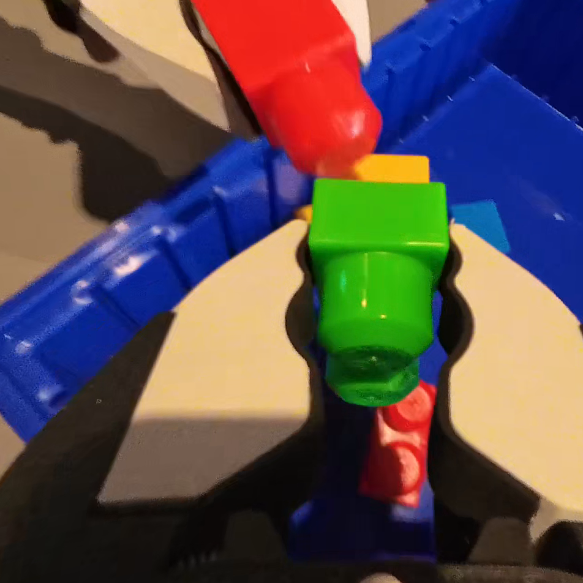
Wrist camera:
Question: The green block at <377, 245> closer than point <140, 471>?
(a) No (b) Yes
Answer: a

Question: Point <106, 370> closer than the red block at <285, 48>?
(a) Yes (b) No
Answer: a

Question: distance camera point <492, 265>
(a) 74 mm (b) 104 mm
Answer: b

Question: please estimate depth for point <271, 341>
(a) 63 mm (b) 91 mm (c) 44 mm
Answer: b

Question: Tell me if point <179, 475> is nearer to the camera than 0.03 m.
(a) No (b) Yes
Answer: a

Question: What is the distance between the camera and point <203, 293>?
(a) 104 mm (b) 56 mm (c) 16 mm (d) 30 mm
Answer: a

